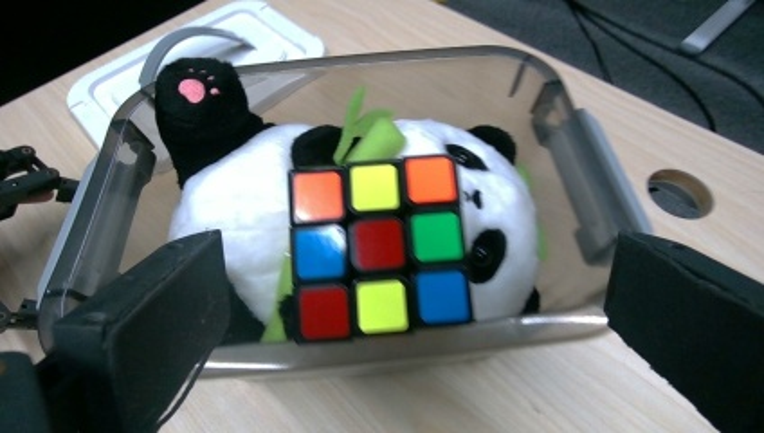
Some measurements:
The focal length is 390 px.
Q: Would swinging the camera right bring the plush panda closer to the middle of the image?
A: No.
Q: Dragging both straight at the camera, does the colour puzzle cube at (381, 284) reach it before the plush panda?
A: Yes.
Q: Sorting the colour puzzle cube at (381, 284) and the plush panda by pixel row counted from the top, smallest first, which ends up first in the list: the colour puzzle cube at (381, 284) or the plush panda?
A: The plush panda.
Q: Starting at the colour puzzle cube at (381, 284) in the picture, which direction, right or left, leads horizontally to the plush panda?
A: Left.
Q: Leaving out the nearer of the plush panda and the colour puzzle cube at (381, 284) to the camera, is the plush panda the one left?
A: Yes.
